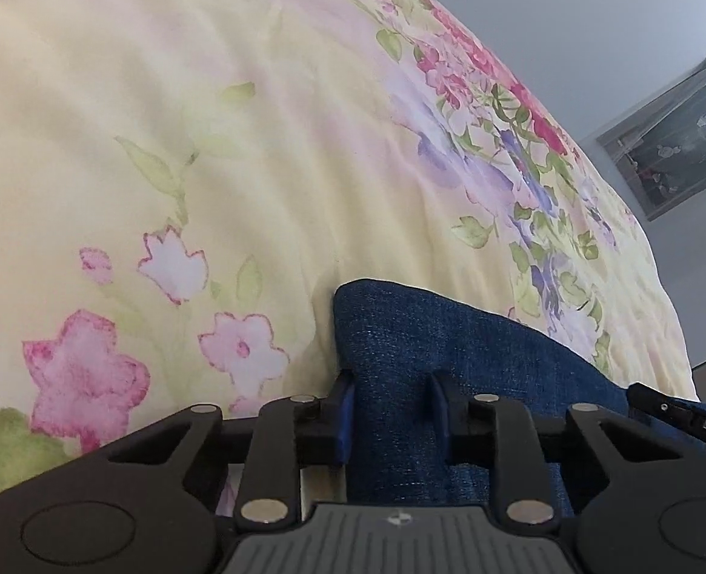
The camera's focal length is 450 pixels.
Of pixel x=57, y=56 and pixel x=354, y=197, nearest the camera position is pixel x=57, y=56.
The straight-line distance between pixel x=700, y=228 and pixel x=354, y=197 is 311.3 cm.
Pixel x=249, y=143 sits 16.4 cm from the camera.
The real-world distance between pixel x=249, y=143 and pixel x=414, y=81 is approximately 18.0 cm.
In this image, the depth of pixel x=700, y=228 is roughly 230.6 cm.
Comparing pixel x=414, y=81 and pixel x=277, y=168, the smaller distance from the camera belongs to pixel x=277, y=168.
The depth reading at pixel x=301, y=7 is 23.5 cm.
